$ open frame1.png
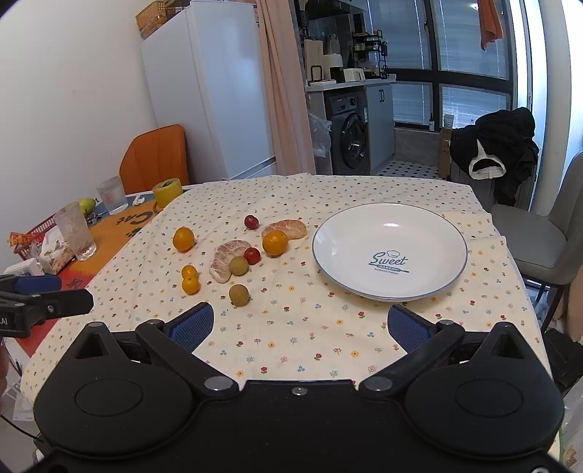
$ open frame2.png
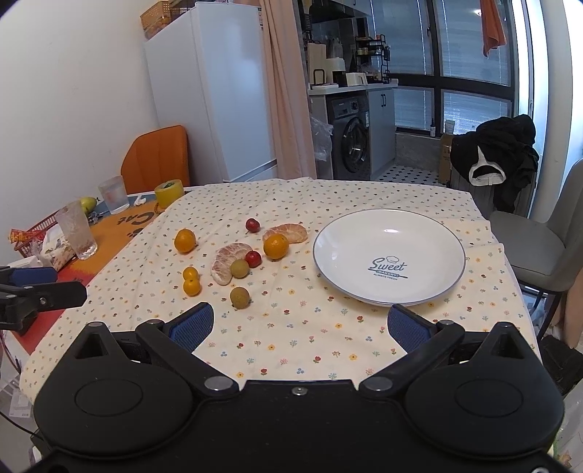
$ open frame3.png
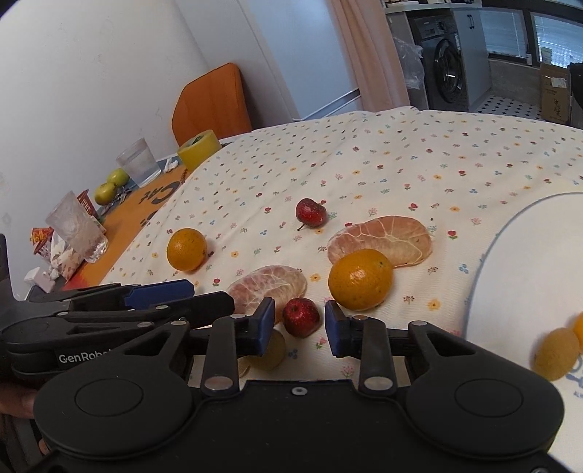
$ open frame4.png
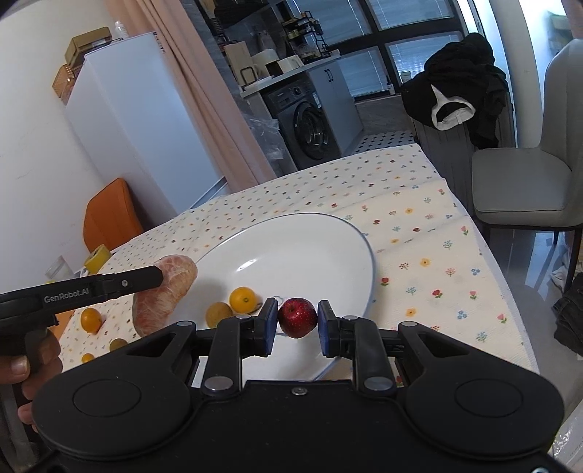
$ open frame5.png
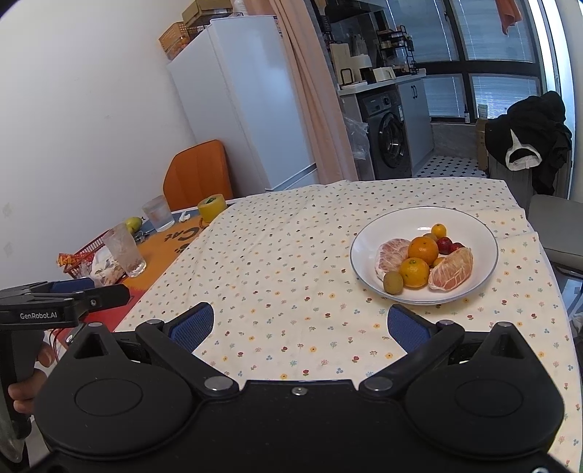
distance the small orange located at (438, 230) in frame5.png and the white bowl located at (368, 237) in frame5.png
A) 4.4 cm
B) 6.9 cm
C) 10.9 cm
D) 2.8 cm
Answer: C)
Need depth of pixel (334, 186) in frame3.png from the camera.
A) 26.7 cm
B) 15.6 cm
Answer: A)
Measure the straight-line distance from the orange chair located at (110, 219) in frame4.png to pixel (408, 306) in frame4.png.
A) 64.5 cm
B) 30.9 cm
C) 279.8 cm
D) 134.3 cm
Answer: D)
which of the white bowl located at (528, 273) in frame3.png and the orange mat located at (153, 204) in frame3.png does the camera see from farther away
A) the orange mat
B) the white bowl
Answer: A)
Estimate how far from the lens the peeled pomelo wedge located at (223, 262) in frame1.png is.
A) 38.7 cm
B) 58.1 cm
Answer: A)
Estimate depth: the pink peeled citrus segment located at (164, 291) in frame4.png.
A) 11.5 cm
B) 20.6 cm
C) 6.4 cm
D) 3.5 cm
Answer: B)
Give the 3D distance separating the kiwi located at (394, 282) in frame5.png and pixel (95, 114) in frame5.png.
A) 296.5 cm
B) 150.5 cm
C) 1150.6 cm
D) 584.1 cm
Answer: B)
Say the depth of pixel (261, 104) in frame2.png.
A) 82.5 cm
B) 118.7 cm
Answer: B)
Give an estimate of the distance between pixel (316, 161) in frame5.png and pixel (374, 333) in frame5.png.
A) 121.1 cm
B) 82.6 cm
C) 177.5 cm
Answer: A)
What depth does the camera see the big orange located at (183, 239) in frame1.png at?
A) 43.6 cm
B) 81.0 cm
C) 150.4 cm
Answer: A)
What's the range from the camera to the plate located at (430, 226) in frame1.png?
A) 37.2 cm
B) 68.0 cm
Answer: A)
